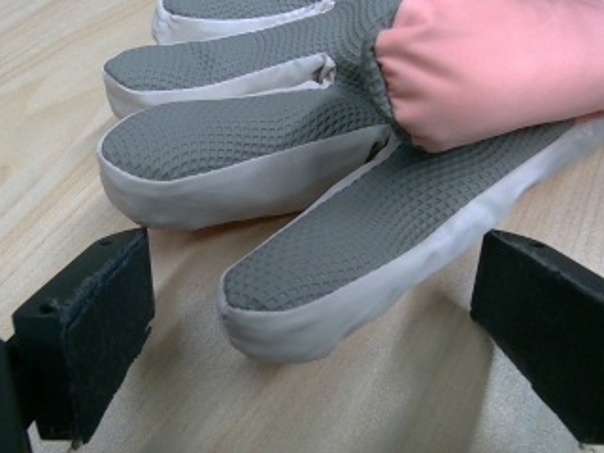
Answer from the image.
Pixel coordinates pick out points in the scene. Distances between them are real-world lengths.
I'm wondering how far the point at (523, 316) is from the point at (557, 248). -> Somewhere around 4.9 centimeters.
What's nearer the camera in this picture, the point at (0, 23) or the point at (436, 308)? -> The point at (436, 308) is in front.
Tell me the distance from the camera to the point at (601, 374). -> Estimated at 6.3 centimeters.
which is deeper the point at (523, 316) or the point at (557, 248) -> I think the point at (557, 248).
